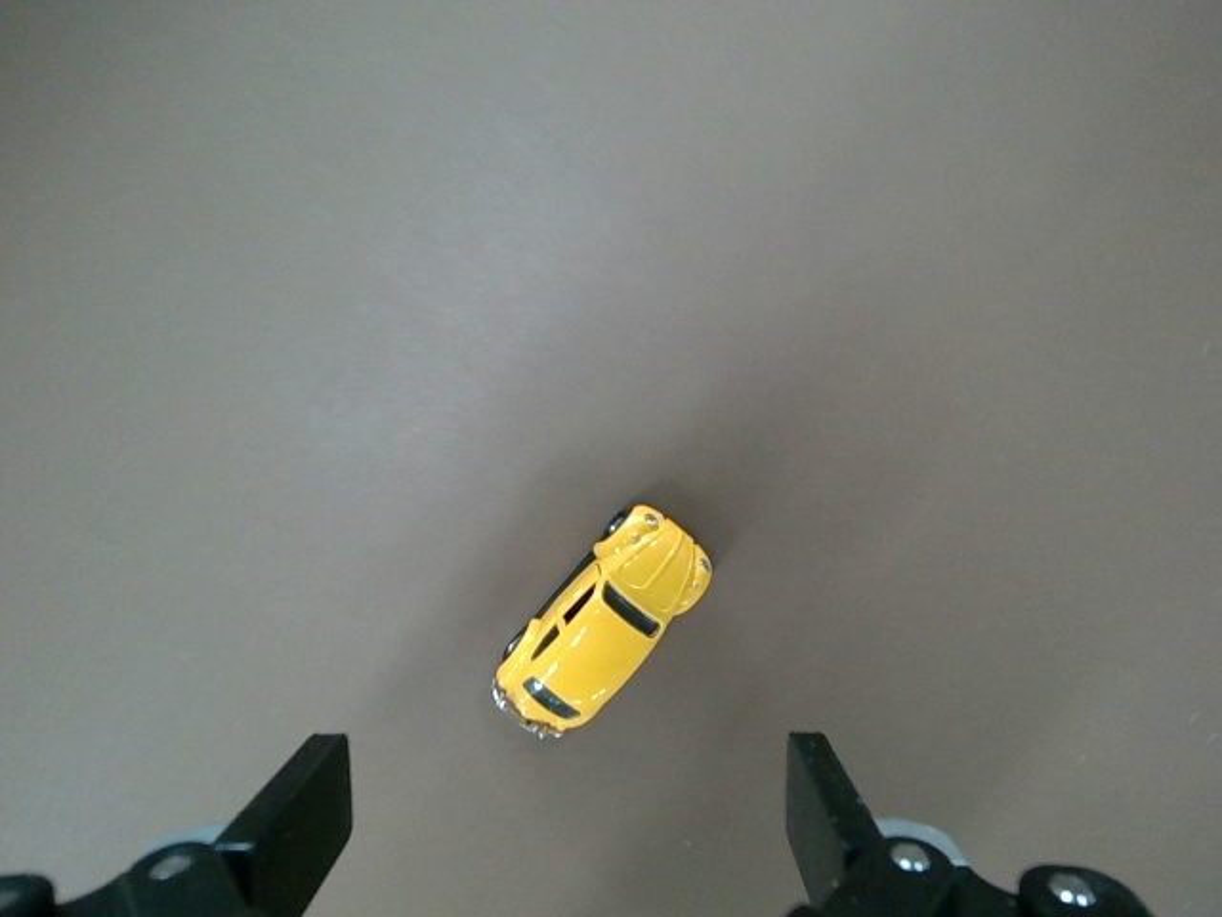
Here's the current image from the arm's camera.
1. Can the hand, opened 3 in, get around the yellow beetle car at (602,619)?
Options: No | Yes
Yes
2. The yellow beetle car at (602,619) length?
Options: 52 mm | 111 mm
111 mm
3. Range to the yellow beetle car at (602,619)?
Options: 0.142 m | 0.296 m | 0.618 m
0.296 m
